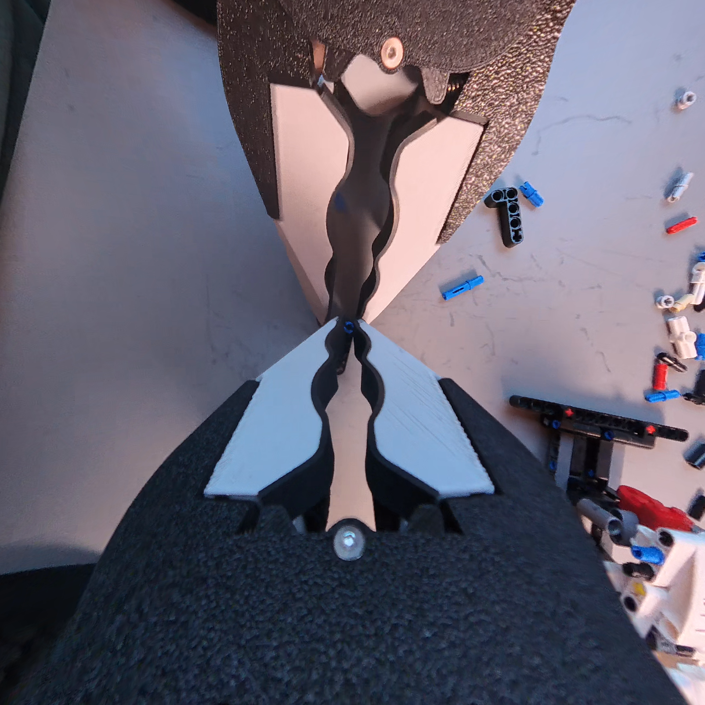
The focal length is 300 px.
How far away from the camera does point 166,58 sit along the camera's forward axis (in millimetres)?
160

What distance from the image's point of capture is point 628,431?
0.550ft

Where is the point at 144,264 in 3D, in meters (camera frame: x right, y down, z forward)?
(-0.116, -0.049, 0.166)

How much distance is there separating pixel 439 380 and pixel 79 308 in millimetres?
197

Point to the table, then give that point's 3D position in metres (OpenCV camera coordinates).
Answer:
(114, 267), at (-0.133, -0.048, 0.165)

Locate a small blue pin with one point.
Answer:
[349, 327]

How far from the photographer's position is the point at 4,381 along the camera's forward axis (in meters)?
0.166

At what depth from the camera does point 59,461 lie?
0.170 metres

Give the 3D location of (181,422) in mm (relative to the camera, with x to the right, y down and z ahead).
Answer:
(-99, 41, 171)

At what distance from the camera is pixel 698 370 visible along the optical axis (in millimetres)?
180

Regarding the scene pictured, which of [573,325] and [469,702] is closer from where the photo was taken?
[469,702]

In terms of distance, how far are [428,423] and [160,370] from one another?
0.519 ft

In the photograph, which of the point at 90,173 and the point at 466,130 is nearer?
the point at 466,130

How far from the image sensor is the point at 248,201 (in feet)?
0.544

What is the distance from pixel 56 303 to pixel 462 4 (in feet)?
0.724

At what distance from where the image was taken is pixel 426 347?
0.572 ft

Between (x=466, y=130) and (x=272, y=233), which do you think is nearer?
(x=466, y=130)

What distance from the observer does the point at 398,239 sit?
0.121m

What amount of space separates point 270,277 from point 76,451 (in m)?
0.150
